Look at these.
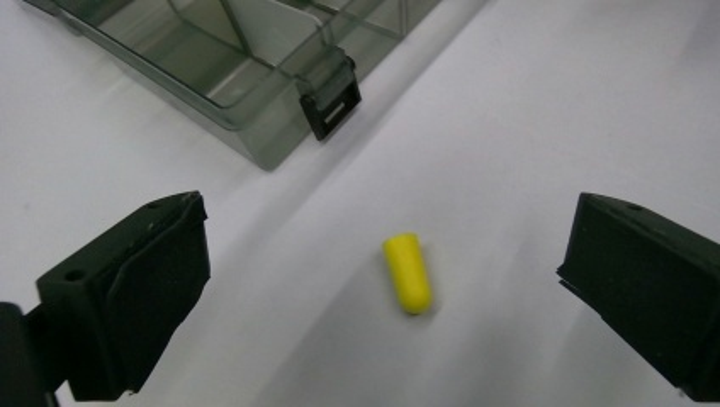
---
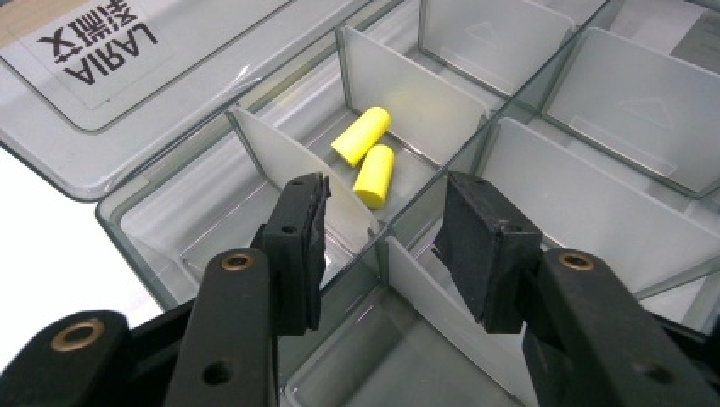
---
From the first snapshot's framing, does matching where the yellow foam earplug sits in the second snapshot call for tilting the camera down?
Yes.
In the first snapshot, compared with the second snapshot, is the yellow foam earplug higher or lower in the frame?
Lower.
